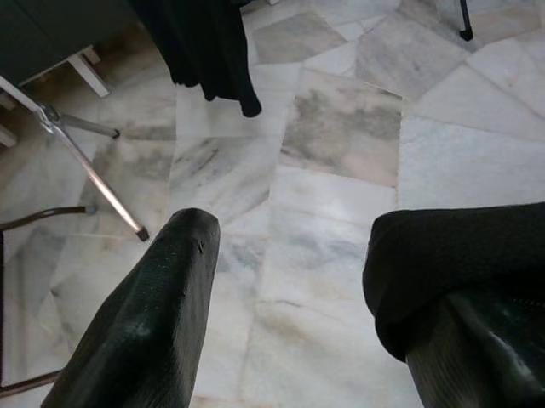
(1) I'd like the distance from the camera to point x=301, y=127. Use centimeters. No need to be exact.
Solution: Depth: 90 centimeters.
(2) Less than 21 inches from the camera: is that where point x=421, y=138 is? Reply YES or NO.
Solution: NO
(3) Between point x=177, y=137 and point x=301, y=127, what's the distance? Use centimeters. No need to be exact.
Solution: I'd say 37 centimeters.
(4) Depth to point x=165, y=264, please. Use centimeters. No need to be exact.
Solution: 7 centimeters or so.
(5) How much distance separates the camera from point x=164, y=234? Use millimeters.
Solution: It's roughly 79 millimeters from the lens.
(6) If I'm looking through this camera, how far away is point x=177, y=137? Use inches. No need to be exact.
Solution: Maybe 40 inches.
